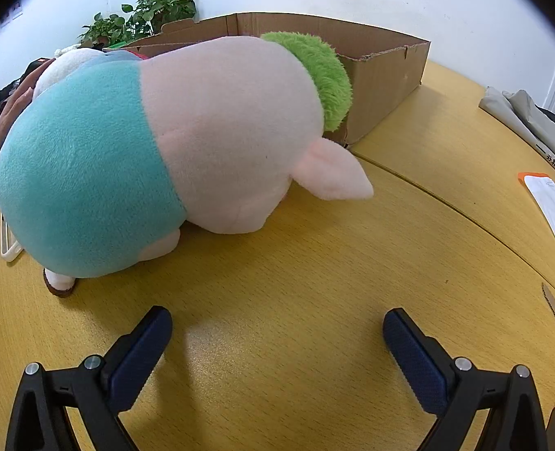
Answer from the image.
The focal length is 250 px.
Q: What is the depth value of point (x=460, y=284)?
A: The estimated depth of point (x=460, y=284) from the camera is 12.6 cm.
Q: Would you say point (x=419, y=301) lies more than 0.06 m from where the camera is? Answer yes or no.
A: yes
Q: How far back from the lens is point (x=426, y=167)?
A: Looking through the camera, point (x=426, y=167) is about 18.9 cm away.
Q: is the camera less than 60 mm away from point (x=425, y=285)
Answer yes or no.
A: no
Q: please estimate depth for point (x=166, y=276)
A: Point (x=166, y=276) lies at roughly 13.2 cm from the camera.
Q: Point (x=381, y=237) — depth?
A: Relative to the camera, point (x=381, y=237) sits at a depth of 14.5 cm.
